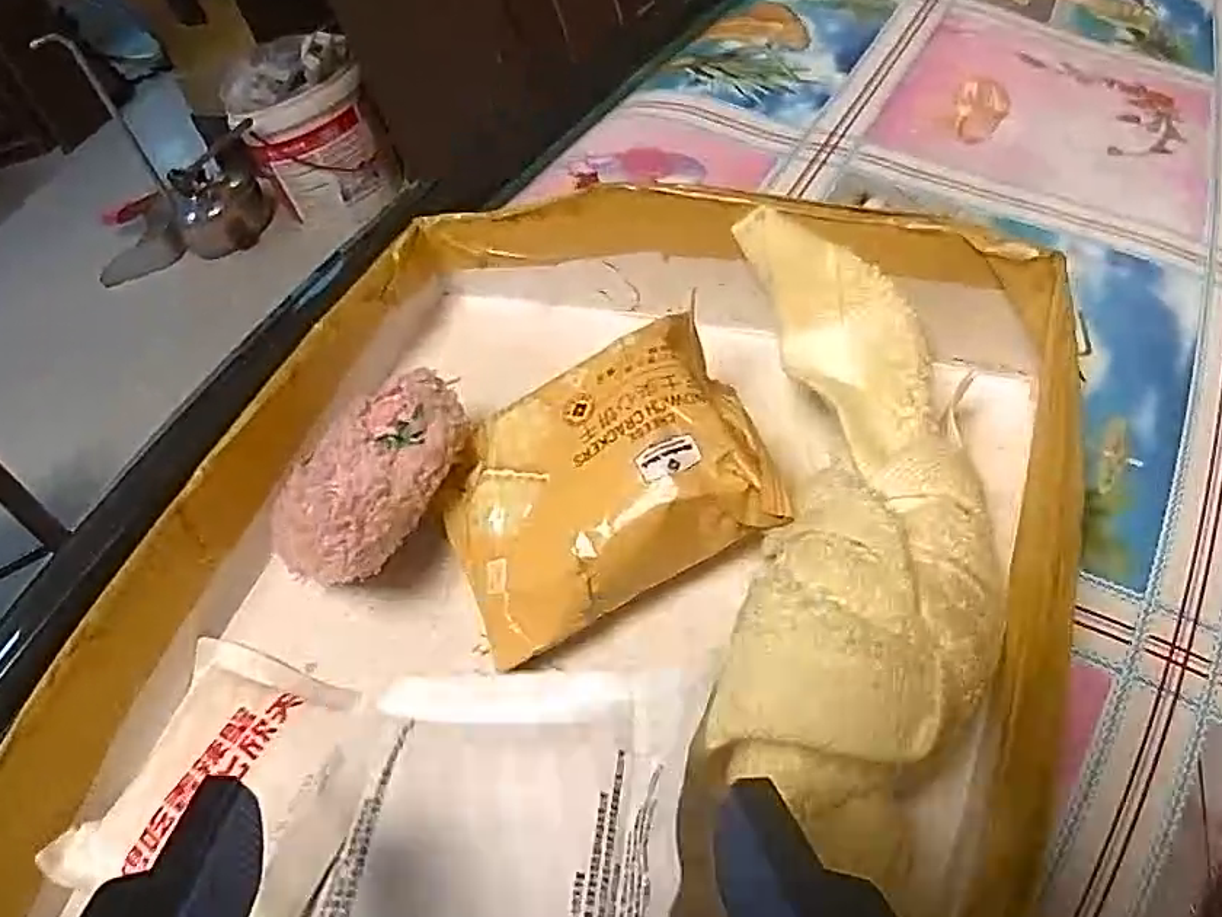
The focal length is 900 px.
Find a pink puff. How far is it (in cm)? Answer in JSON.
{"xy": [371, 492], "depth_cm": 19.9}
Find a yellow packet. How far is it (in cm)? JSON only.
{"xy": [608, 507], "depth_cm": 17.9}
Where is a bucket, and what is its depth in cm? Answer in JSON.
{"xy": [317, 143], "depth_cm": 169.2}
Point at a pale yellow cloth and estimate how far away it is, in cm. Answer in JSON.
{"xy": [877, 594], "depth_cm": 13.4}
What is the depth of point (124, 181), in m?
2.54
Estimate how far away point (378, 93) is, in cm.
159.2
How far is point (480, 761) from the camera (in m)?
0.16
